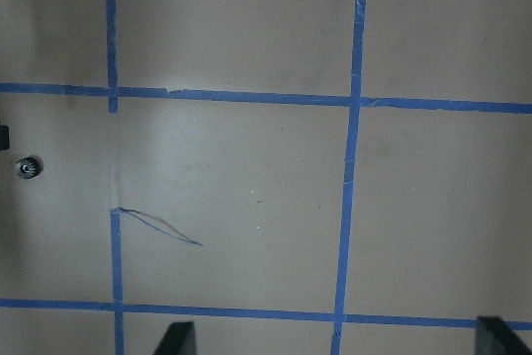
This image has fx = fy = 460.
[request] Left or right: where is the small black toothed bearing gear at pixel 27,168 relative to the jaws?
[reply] left
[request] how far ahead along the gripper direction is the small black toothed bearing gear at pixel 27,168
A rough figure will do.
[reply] approx. 13 in
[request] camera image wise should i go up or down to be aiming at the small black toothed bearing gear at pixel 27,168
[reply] up
